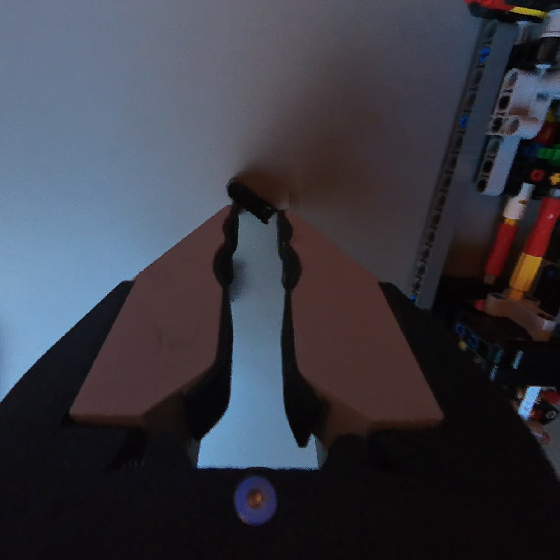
the surface at [260, 128] depth (from camera) (mm) = 139
distance between the surface at [344, 414] and the surface at [260, 128] (mm) = 111
camera-to-surface at [507, 24] distance (mm) = 128
the surface at [344, 414] camera distance (mm) = 69
the surface at [86, 213] to the surface at [93, 445] depth separation (mm) = 81
estimated depth of the surface at [534, 333] (mm) = 153
real distance the surface at [534, 333] to the surface at [507, 24] (mm) = 117
